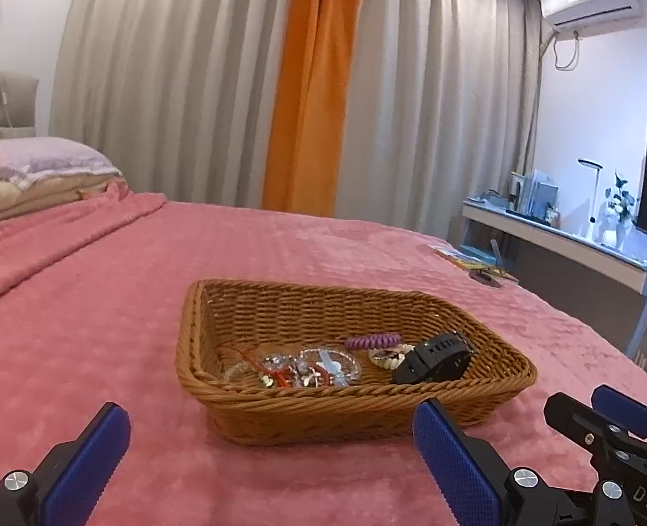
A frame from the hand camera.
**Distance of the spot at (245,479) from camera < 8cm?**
no

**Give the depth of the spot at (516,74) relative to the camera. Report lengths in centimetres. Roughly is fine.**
About 202cm from the camera.

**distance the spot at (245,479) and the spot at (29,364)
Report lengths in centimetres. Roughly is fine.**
Best guess: 22cm.

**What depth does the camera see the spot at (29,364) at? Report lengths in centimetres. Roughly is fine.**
22cm.

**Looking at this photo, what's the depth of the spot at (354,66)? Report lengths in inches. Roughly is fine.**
It's about 75in away.

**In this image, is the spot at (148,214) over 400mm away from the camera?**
yes

